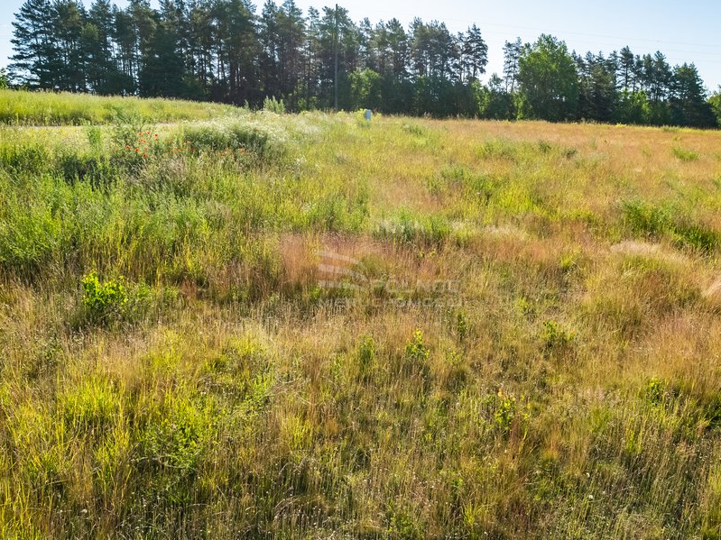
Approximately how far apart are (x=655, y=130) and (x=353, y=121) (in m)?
24.5

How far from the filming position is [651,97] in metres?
75.3

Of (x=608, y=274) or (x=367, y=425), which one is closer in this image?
(x=367, y=425)

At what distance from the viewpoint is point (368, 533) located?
233 cm

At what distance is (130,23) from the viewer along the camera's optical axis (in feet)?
195

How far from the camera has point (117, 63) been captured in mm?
59933

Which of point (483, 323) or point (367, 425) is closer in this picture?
point (367, 425)

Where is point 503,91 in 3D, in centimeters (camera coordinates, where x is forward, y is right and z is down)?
(6898, 2308, -2854)

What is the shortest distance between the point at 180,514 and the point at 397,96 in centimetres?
6387

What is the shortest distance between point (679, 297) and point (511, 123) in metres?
27.8

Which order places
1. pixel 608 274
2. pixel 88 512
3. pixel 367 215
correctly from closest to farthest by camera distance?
pixel 88 512 → pixel 608 274 → pixel 367 215

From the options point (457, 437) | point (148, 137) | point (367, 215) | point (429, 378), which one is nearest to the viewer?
point (457, 437)

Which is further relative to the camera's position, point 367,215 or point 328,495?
point 367,215

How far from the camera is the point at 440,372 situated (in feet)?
11.9

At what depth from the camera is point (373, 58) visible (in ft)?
222

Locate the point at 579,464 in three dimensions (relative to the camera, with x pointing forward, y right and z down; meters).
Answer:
(2.70, 1.42, 1.26)

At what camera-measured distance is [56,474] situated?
8.10ft

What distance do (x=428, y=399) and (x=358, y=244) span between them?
3179 mm

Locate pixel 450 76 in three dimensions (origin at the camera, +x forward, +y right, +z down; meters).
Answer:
(71.29, 14.94, -31.74)

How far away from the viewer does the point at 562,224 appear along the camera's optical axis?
755 cm

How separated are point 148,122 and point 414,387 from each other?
564 inches

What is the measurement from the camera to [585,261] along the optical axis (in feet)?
19.5

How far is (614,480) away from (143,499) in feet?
9.16
